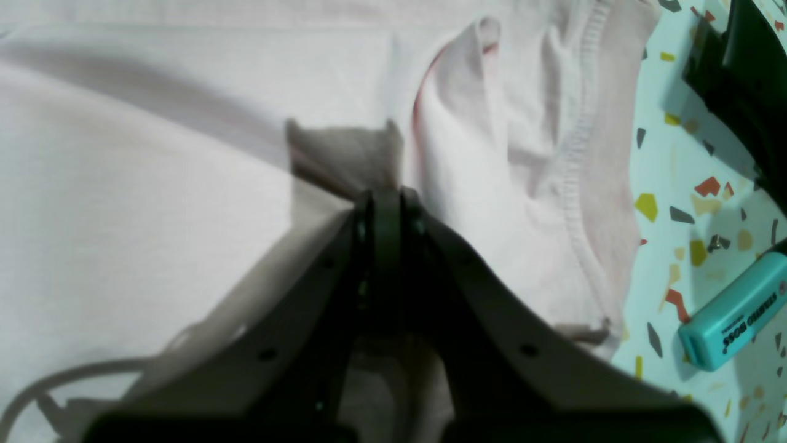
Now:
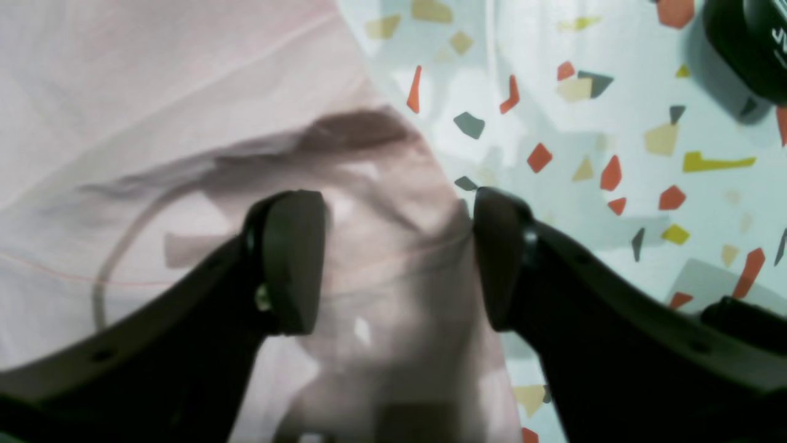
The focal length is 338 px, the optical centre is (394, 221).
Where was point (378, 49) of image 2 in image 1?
out of view
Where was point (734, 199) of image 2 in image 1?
out of view
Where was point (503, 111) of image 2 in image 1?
out of view
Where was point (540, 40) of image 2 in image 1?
out of view
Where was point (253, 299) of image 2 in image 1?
on the gripper
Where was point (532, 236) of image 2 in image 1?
on the gripper
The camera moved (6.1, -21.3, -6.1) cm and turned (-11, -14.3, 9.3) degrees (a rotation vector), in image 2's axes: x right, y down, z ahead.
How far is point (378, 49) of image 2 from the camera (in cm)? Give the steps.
In image 1: out of view, so can't triangulate
Estimated depth ~ 9.6 cm
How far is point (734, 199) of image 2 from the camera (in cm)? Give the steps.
In image 1: out of view, so can't triangulate
Estimated depth ~ 10.9 cm
